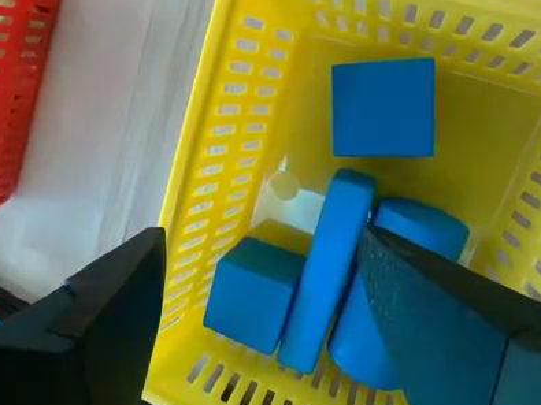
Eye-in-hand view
**Report the horizontal and vertical correction that brings the gripper in line with the cube. Use metres. Reply in plain English.**
It needs 0.038 m right and 0.027 m up.

**Report the horizontal and vertical correction that brings the gripper in line with the long bar. Use metres. Reply in plain English.**
It needs 0.024 m right and 0.030 m down.

**What's the distance to the cube from the camera position? Use metres. Reply in plain English.**
That's 0.136 m.

**Advance the TCP 0.06 m along its approach direction: would it remain short of the long bar? Return a boolean.**
False

